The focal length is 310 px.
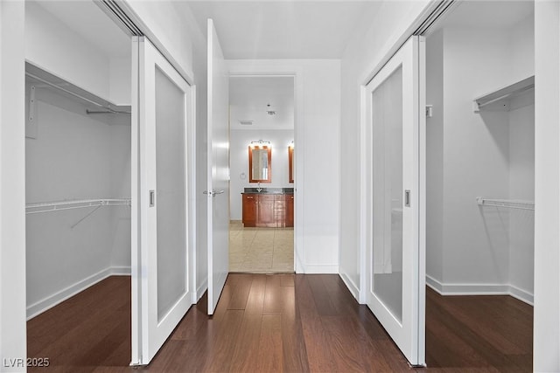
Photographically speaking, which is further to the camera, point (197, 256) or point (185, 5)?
point (197, 256)

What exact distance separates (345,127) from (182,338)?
7.85ft

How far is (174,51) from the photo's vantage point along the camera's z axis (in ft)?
6.73

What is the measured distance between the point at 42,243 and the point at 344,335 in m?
2.23

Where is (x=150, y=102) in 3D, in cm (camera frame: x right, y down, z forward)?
(-72, -47, 171)

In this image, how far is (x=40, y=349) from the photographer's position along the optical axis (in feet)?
5.78

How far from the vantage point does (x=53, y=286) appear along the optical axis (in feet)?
7.52

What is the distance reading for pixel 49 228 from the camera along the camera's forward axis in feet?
7.52

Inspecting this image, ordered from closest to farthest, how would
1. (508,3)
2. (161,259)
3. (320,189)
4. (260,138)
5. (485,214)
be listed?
(161,259)
(508,3)
(485,214)
(320,189)
(260,138)

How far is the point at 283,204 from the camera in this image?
741 cm

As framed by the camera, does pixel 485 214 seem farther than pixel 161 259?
Yes

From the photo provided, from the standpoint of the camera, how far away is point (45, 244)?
7.40 ft

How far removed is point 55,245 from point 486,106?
3684 mm

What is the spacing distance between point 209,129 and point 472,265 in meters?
2.56

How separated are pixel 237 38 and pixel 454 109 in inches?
82.0

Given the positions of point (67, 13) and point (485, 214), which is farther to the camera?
point (485, 214)

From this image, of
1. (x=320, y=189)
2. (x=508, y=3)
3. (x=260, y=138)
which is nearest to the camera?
(x=508, y=3)

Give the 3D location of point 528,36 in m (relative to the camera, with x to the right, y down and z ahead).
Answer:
(2.01, -1.22, 2.47)

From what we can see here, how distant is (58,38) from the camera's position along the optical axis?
84.3 inches

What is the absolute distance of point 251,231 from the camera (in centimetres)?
678

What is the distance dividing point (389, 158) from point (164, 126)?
1.50m

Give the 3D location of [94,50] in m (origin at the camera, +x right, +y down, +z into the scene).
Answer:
(-1.42, -1.05, 2.35)

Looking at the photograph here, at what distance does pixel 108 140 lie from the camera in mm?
2617
